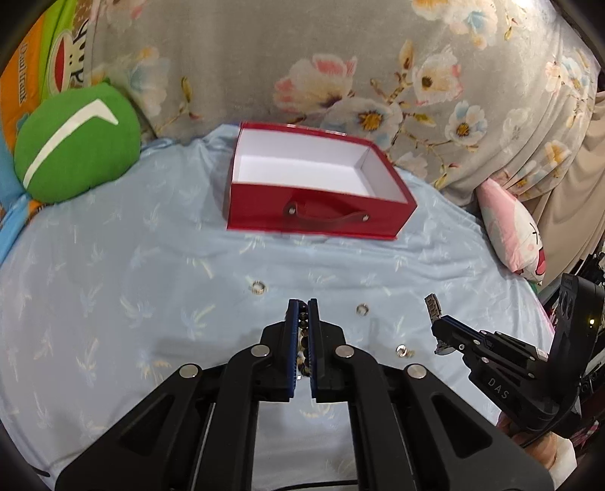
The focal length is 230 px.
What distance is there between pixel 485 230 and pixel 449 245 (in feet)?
1.04

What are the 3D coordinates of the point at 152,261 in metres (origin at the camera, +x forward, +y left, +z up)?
(0.275, 0.208, -0.023)

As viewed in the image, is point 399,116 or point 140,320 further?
point 399,116

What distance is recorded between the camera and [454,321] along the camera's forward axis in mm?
174

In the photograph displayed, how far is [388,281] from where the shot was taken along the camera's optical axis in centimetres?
36.5

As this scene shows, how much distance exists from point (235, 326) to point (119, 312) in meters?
0.15

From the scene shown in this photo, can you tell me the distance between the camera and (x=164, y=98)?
0.41 meters

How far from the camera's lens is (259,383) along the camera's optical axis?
0.07 m

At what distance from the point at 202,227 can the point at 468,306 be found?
511 mm

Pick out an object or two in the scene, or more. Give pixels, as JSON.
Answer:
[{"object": "pink pillow", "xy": [510, 234]}, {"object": "green cushion", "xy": [75, 144]}, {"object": "open red box", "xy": [317, 215]}]

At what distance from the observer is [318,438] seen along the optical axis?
0.572ft

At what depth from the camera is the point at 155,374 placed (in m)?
0.18

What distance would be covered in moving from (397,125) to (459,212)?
1.150ft

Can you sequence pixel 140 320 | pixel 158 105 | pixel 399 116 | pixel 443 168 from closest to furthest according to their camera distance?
pixel 140 320 → pixel 158 105 → pixel 399 116 → pixel 443 168

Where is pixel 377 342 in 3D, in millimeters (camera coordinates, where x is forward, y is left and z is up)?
(276, -99, -128)

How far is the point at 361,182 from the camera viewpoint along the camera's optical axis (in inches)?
21.69

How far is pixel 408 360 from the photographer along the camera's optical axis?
0.860ft

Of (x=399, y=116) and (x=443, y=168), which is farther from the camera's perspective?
(x=443, y=168)
